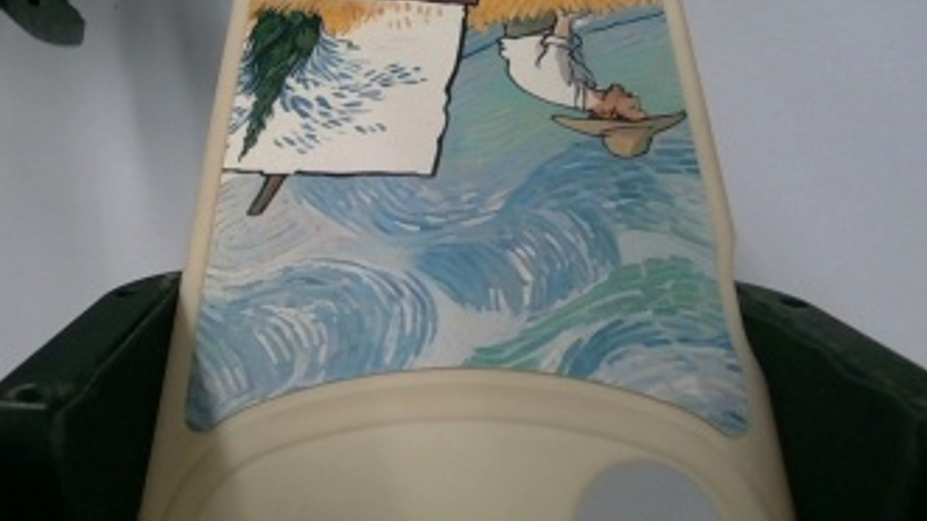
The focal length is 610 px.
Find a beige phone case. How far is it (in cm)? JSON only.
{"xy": [466, 407], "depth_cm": 6.9}
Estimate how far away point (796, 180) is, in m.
0.21
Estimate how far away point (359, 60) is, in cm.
8.8
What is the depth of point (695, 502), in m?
0.07
